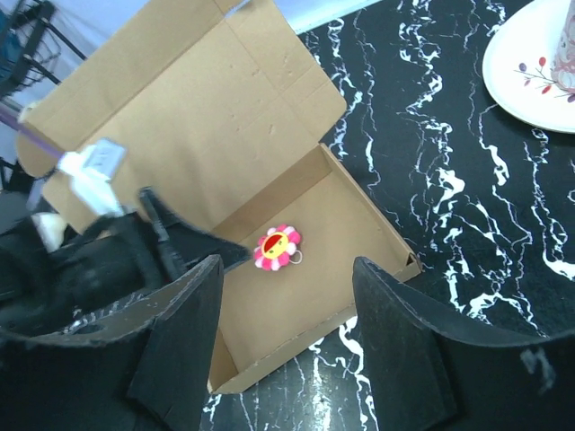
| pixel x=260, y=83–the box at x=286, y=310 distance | 10.8in |
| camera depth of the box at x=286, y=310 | 17.1in |
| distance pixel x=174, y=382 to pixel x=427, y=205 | 14.9in |
